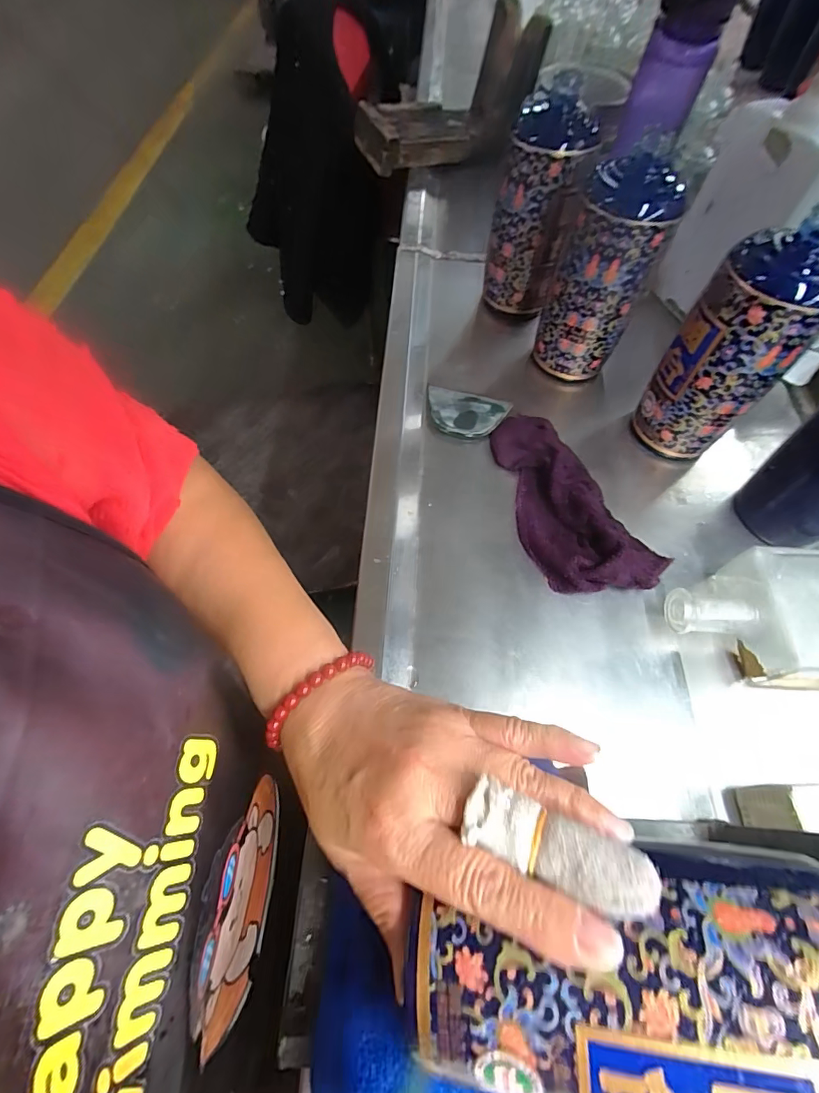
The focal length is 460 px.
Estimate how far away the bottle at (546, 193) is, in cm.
45.8
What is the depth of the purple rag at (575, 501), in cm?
38.4
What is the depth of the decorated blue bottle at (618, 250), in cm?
41.2
